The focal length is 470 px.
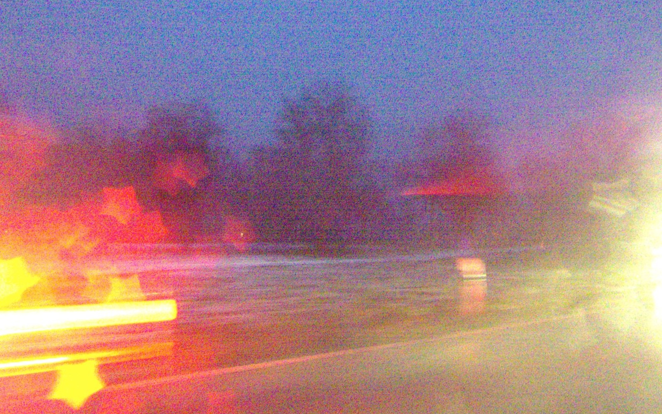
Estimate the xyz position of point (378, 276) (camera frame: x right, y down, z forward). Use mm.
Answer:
(1335, 1910, 13431)

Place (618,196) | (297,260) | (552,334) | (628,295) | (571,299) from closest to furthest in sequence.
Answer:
(552,334), (571,299), (628,295), (297,260), (618,196)

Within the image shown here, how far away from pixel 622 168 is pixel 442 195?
579 inches

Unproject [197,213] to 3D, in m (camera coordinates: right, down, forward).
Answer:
(-0.67, 0.03, 2.29)

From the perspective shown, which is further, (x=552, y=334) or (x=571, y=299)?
(x=571, y=299)

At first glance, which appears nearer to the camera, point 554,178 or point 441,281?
point 441,281

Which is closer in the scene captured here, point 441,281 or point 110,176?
point 110,176

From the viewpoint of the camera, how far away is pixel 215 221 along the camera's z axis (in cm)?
229

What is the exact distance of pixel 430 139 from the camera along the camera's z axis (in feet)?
113

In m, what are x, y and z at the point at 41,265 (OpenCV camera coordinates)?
(-1.25, 0.24, 1.93)

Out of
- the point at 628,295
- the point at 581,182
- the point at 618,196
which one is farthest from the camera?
the point at 581,182

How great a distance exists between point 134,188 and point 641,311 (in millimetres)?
9856

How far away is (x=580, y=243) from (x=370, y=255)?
15147 millimetres

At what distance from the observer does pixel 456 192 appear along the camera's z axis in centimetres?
3521

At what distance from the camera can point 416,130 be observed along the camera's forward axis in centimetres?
3868

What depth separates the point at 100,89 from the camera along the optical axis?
2.05m

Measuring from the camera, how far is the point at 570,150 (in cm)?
2724

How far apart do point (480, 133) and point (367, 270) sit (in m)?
23.4

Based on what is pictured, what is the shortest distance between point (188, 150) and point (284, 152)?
2071 cm

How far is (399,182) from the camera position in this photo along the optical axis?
3796 cm

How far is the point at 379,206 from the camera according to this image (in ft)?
195

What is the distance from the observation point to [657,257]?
69.8ft

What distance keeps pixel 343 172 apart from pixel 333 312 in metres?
16.2
